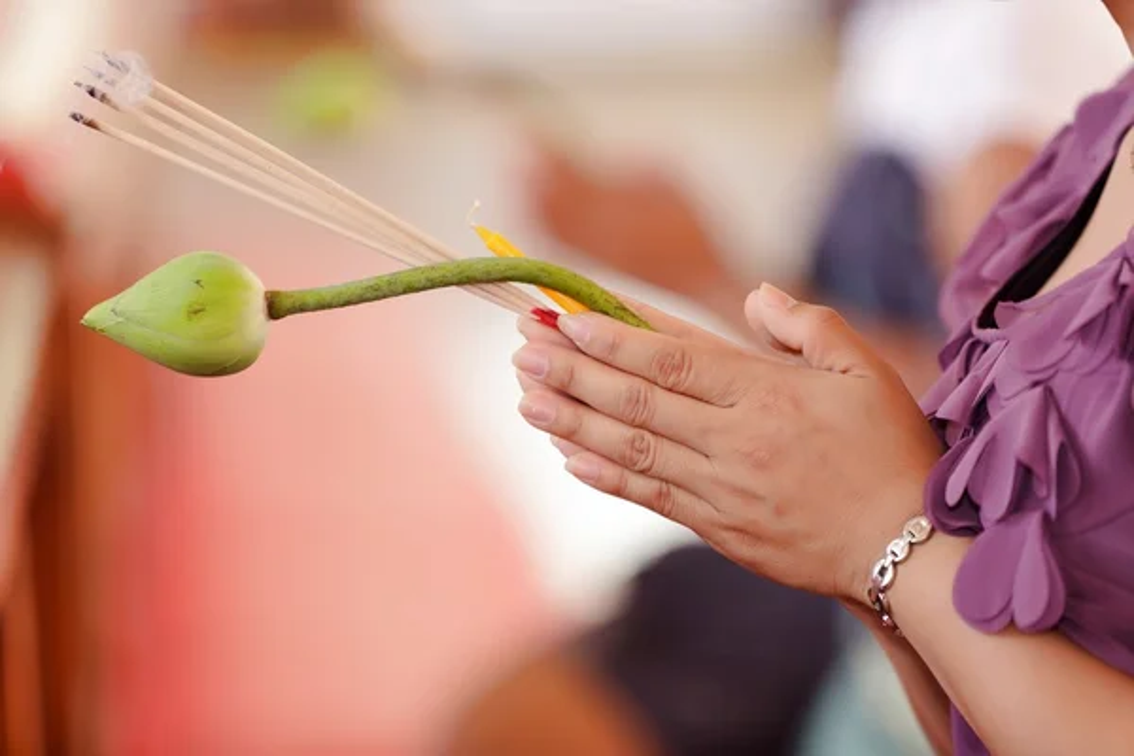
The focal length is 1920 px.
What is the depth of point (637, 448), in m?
0.793
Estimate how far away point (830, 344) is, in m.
0.806
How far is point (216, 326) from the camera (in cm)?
75.0
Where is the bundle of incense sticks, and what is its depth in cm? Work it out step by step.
Pixel: (263, 171)
Edges: (78, 80), (577, 310)
Apparent size = √((577 - 78)² + (310 - 80)²) = 549 px
Physical size ≈ 22.2 cm
Depth = focal length · physical size / apparent size = 1920 · 22.2 / 549 = 77.6 cm
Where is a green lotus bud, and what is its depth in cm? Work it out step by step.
Pixel: (189, 316)
Edges: (84, 318), (267, 314)
Apparent size = √((267 - 84)² + (318 - 314)²) = 183 px
Physical size ≈ 7.2 cm
Depth = focal length · physical size / apparent size = 1920 · 7.2 / 183 = 75.5 cm
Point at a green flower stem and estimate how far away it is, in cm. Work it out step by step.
Pixel: (448, 280)
Edges: (267, 295), (641, 318)
Apparent size = √((641 - 267)² + (318 - 295)²) = 375 px
Physical size ≈ 15.0 cm
Depth = focal length · physical size / apparent size = 1920 · 15.0 / 375 = 76.8 cm
